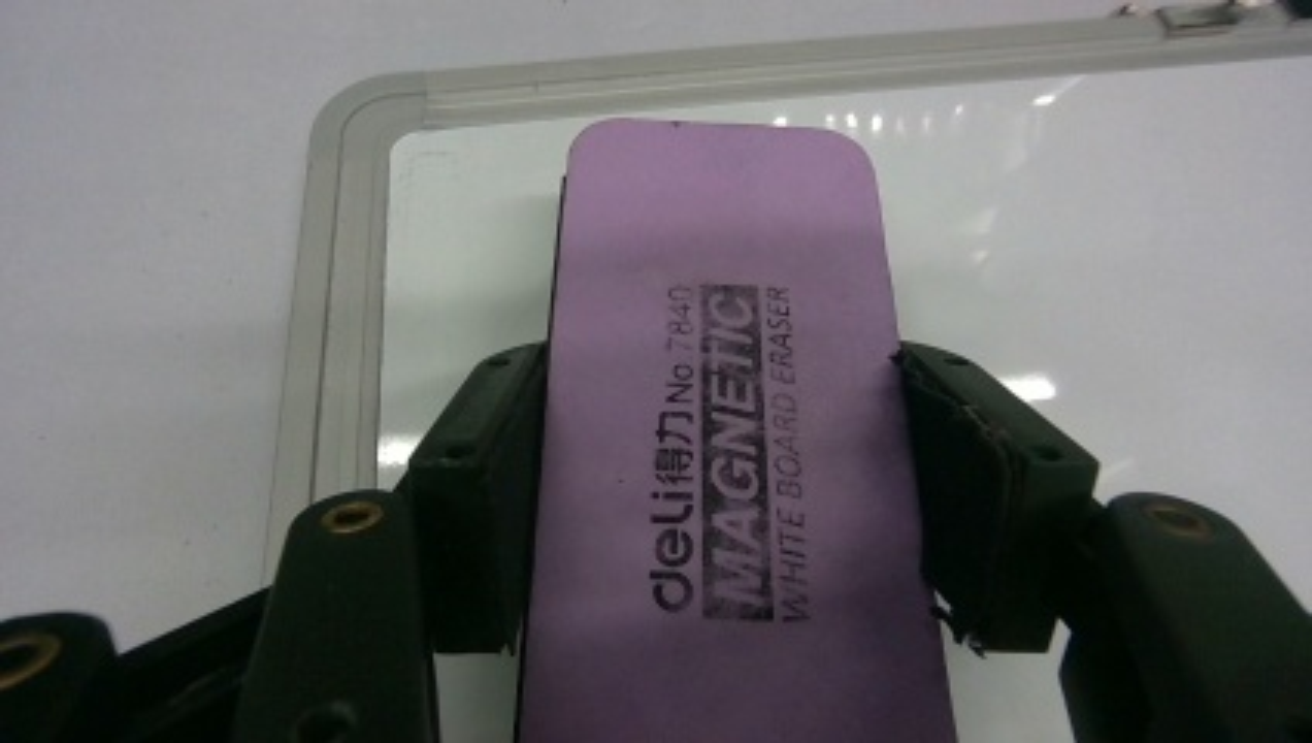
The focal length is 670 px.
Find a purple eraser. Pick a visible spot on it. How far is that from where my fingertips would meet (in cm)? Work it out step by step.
Where the fingertips would meet: pixel (713, 416), depth: about 11.4 cm
Purple eraser: pixel (731, 626), depth: about 7.5 cm
Forward = object depth - fingertip depth = 7.5 - 11.4 = -3.9 cm
Right of the fingertips: about -0.1 cm
Down from the fingertips: about 2.1 cm
Total distance = sqrt(forward^2 + right^2 + down^2) = sqrt((-3.9)^2 + (-0.1)^2 + 2.1^2) = 4.4 cm
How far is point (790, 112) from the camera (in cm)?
15.7
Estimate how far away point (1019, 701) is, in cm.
10.4
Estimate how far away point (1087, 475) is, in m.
0.07
